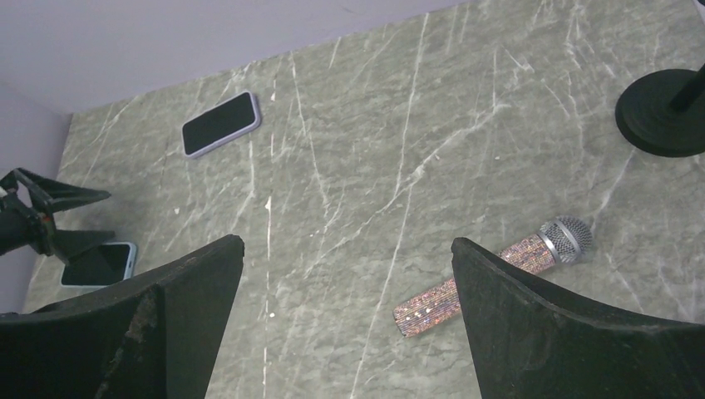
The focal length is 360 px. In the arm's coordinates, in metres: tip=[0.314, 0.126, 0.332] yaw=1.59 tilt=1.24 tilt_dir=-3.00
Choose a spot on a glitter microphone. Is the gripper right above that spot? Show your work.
Glitter microphone: pixel (561, 240)
Spot straight below the gripper: (439, 297)
Offset right in the image ≈ 0.132 m
Offset up in the image ≈ 0.053 m
Image right, in the arm's axes = (cos(yaw), sin(yaw)) = (cos(1.59), sin(1.59)) = (-0.019, 1.000)
Image up, in the arm's axes = (-sin(yaw), cos(yaw)) = (-1.000, -0.019)
Move = offset right × image right + offset up × image up = 0.132 × (-0.019, 1.000) + 0.053 × (-1.000, -0.019) = (-0.056, 0.131) m
Goal = tip + move = (0.314, 0.126) + (-0.056, 0.131) = (0.258, 0.257) m
Distance to move = √((-0.056)² + 0.131²) = 0.142 m
Lined up (within 0.02 m)? 0.142 ≥ 0.02, so no
